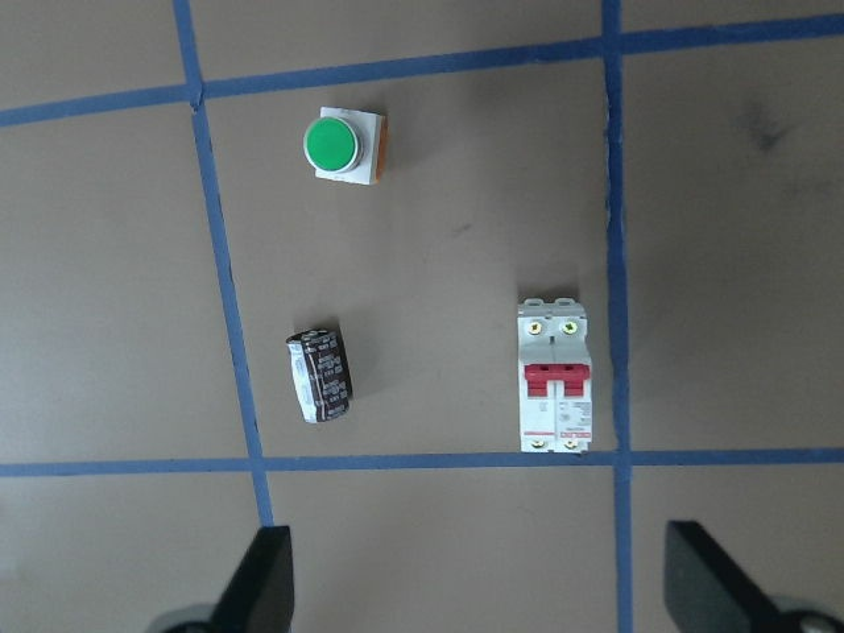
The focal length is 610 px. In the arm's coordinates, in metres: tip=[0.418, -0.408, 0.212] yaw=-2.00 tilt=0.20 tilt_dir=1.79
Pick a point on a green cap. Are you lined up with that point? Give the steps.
Green cap: pixel (330, 137)
Going straight down, the gripper lands at: (502, 335)
Offset right in the image ≈ -0.082 m
Offset up in the image ≈ 0.112 m
Image right, in the arm's axes = (cos(yaw), sin(yaw)) = (cos(-2.00), sin(-2.00)) = (-0.416, -0.909)
Image up, in the arm's axes = (-sin(yaw), cos(yaw)) = (0.909, -0.416)
Move = offset right × image right + offset up × image up = -0.082 × (-0.416, -0.909) + 0.112 × (0.909, -0.416) = (0.136, 0.028) m
Target = tip + move = (0.418, -0.408) + (0.136, 0.028) = (0.554, -0.380) m
Distance to move = √(0.136² + 0.028²) = 0.139 m
Lined up (within 0.02 m)? 0.139 ≥ 0.02, so no
